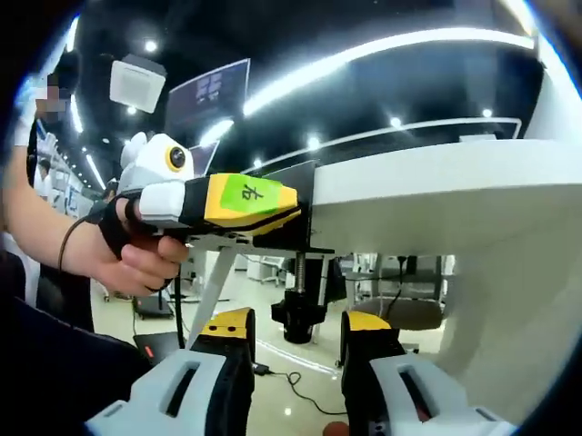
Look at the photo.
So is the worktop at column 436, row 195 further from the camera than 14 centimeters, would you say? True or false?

false

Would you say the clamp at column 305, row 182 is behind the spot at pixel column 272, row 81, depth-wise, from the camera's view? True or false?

false

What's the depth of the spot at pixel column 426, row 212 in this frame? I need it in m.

0.100 meters

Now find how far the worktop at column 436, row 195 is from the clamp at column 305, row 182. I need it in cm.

7.5 centimeters

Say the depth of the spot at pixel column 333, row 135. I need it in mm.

3395 millimeters

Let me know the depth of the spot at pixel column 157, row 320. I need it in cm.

106.1 centimeters

